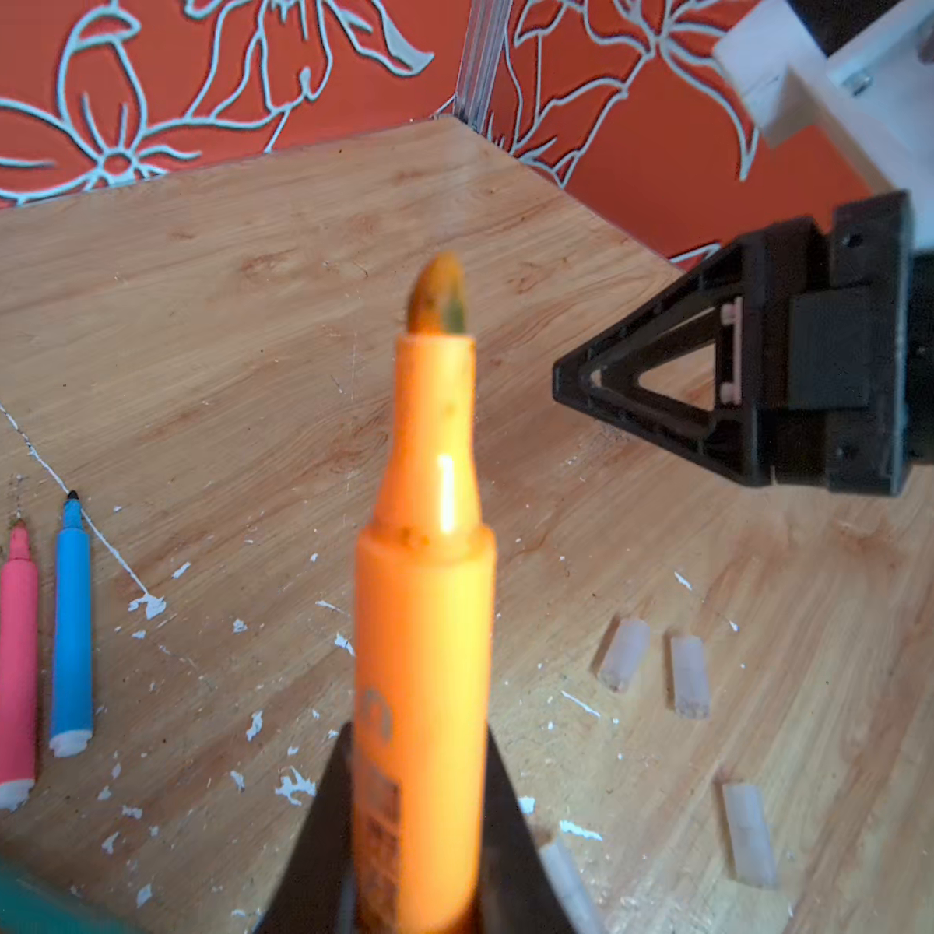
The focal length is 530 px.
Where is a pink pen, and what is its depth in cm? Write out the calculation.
Position in the image: (13, 705)
Edges: (9, 809), (24, 525)
Size in pixels = sqrt((24 - 9)^2 + (809 - 525)^2) = 284 px
Actual size: about 11.9 cm
Distance = focal length * actual size / size in pixels = 530 * 11.9 / 284 = 22.2 cm
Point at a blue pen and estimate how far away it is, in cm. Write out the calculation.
Position in the image: (71, 633)
Edges: (70, 755), (78, 499)
Size in pixels = sqrt((78 - 70)^2 + (755 - 499)^2) = 256 px
Actual size: about 11.8 cm
Distance = focal length * actual size / size in pixels = 530 * 11.8 / 256 = 24.4 cm
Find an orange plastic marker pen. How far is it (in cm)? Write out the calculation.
Position in the image: (423, 585)
Edges: (356, 591), (493, 596)
Size in pixels = sqrt((493 - 356)^2 + (596 - 591)^2) = 137 px
Actual size: about 1.4 cm
Distance = focal length * actual size / size in pixels = 530 * 1.4 / 137 = 5.4 cm
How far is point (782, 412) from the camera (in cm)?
14.8
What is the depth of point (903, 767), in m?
0.268
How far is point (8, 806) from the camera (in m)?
0.208
